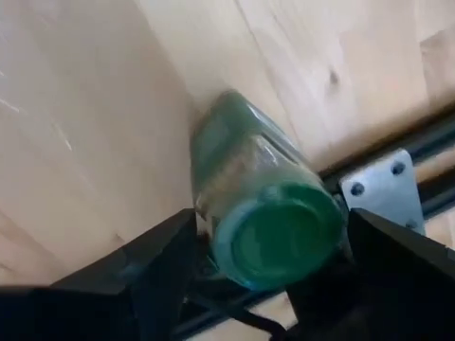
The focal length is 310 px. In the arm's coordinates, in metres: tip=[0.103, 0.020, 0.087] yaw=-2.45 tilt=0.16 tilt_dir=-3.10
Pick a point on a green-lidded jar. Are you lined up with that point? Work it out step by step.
Green-lidded jar: at (261, 218)
Where the gripper would land: (242, 131)
Offset right in the image ≈ -0.006 m, ignoring height (the point only appears right of the landing spot because of the viewpoint)
Offset up in the image ≈ 0.008 m, ignoring height (the point only appears below the landing spot because of the viewpoint)
Image right, in the arm's axes = (cos(yaw), sin(yaw)) = (cos(-2.45), sin(-2.45)) = (-0.770, -0.638)
Image up, in the arm's axes = (-sin(yaw), cos(yaw)) = (0.638, -0.770)
Move = offset right × image right + offset up × image up = -0.006 × (-0.770, -0.638) + 0.008 × (0.638, -0.770) = (0.010, -0.002) m
Target = tip + move = (0.103, 0.020) + (0.010, -0.002) = (0.113, 0.018) m
Length of the move = √(0.010² + (-0.002)²) = 0.010 m
Lined up (within 0.02 m)? 0.010 < 0.02, so yes
